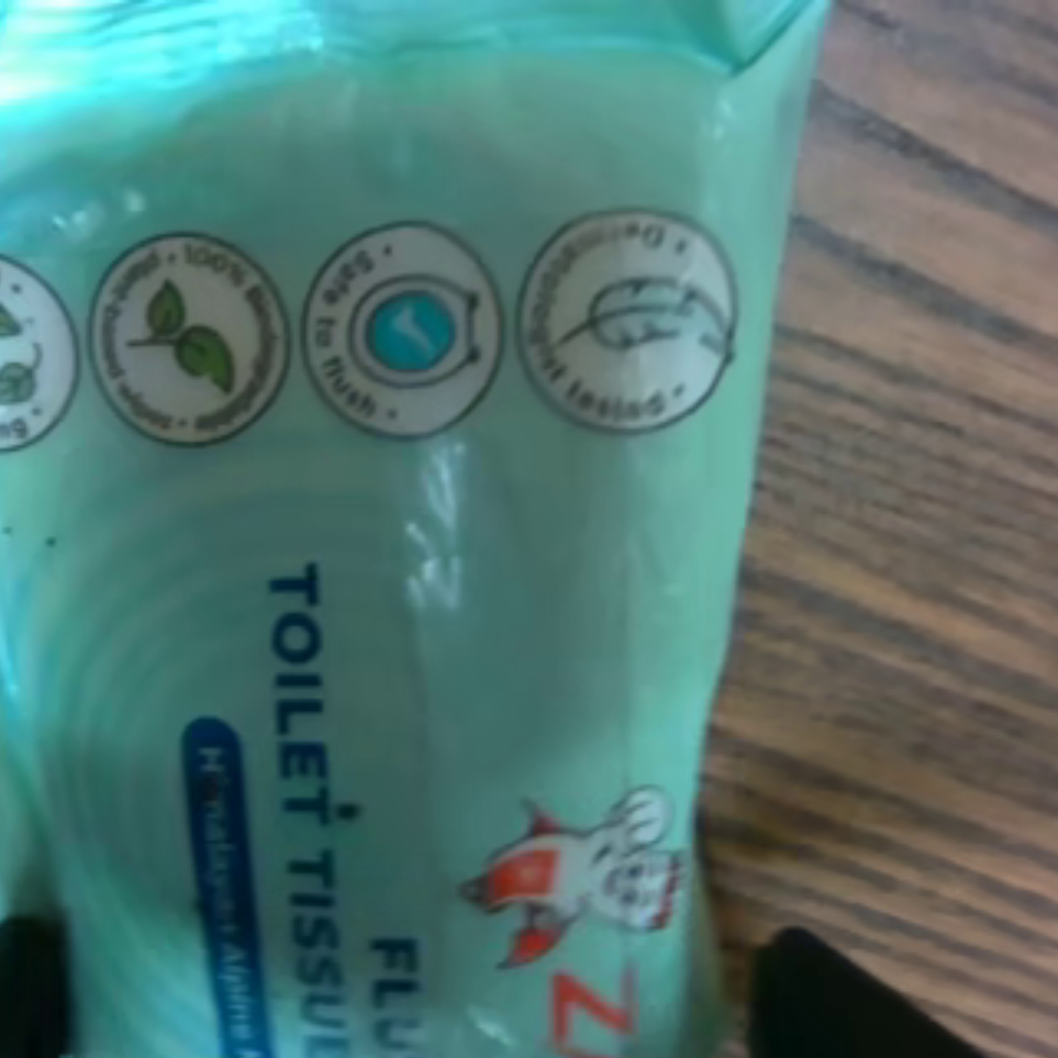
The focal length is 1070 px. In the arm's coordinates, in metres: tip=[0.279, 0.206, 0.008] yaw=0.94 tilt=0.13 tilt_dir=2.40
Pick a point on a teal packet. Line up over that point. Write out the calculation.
Teal packet: pixel (301, 268)
Where the gripper would land: (416, 980)
Gap right in the image ≈ -0.009 m
Gap up in the image ≈ 0.060 m
Image right, in the arm's axes = (cos(yaw), sin(yaw)) = (cos(0.94), sin(0.94)) = (0.590, 0.808)
Image up, in the arm's axes = (-sin(yaw), cos(yaw)) = (-0.808, 0.590)
Move = gap right × image right + gap up × image up = -0.009 × (0.590, 0.808) + 0.060 × (-0.808, 0.590) = (-0.054, 0.028) m
Goal = tip + move = (0.279, 0.206) + (-0.054, 0.028) = (0.225, 0.234) m
Distance to move = √((-0.054)² + 0.028²) = 0.061 m
Lined up to begin with (within 0.02 m)? 0.061 ≥ 0.02, so no
